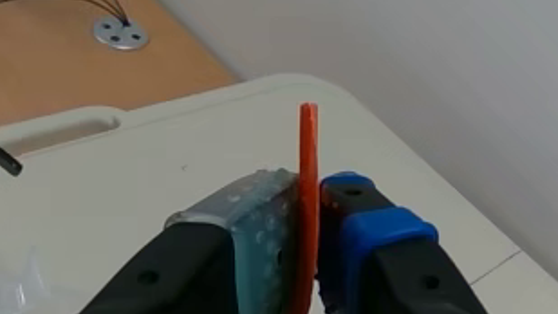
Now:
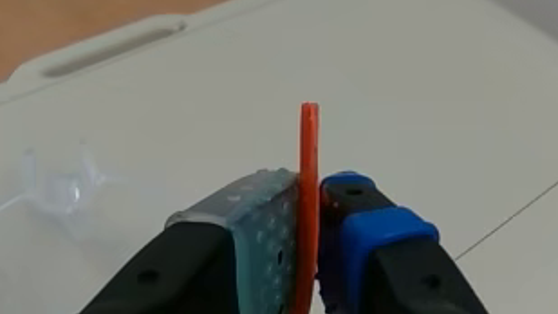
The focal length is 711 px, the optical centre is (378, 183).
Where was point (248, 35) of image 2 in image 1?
[177, 139]
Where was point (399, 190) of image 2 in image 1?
hidden
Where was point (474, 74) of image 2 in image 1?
hidden
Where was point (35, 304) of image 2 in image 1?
out of view
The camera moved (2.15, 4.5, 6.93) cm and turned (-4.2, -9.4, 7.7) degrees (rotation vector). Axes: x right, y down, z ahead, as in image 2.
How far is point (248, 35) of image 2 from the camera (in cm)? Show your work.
Match in image 1: (177, 139)
Lens distortion: small
With the camera's turn undone = (177, 139) rotated by (4.2, 9.4, -7.7) degrees = (290, 108)
Parallax in y = 108 - 35 = 73 px
Pixels from centre = 108 - 183 = -75 px
Depth = (focal length · move down - pixels from centre · move ahead) / parallax = (711 · 4.5 - (-75) · 6.93) / 73 = (3199.5 - (-519.75)) / 73 = 3719.25 / 73 = 50.9 cm
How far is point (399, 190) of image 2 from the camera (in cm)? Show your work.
Match in image 1: hidden, so can't triangulate
Depth by eye ≈ 42.3 cm
